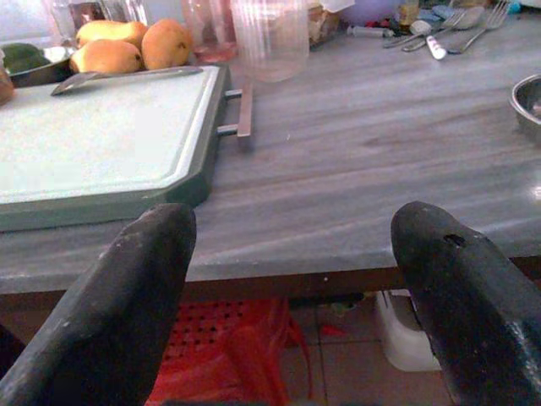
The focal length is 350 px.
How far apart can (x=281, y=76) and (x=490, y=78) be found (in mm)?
226

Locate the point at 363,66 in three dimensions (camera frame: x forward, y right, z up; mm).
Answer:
(428, 111, 170)

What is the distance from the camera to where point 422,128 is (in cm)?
28.9

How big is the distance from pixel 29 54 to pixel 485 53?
619mm

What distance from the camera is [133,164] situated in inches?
9.80

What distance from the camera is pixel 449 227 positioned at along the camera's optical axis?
0.081 meters

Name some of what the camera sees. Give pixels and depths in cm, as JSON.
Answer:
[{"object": "green-rimmed cutting board", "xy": [93, 135], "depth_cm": 29.9}]

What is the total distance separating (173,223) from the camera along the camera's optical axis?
0.088m

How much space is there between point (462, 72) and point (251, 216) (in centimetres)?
31.1

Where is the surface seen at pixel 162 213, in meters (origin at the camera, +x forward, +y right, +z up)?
(0.089, -0.029, -0.003)

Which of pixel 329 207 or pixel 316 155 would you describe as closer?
pixel 329 207

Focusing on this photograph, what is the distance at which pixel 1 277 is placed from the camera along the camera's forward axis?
0.204 metres

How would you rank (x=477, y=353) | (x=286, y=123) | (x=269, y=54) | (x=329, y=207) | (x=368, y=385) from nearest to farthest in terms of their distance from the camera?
(x=477, y=353), (x=329, y=207), (x=286, y=123), (x=269, y=54), (x=368, y=385)

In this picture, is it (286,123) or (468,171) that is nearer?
(468,171)

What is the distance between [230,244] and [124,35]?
17.19 inches

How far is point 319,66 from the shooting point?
444mm

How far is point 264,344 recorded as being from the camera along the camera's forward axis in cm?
46.2

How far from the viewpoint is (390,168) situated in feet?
0.811
